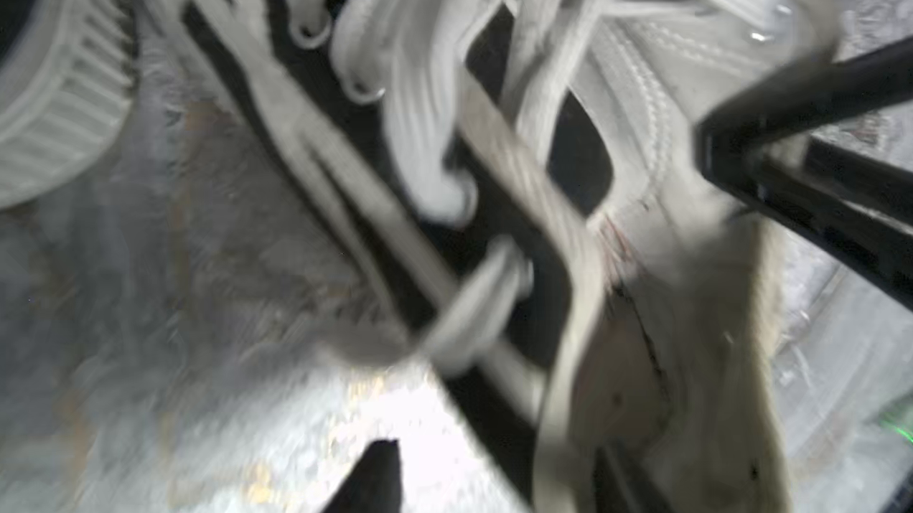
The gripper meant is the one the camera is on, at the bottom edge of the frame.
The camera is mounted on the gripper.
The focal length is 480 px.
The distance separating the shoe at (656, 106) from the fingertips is 9 centimetres.
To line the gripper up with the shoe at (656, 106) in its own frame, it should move 4 centimetres to the right and 5 centimetres up.
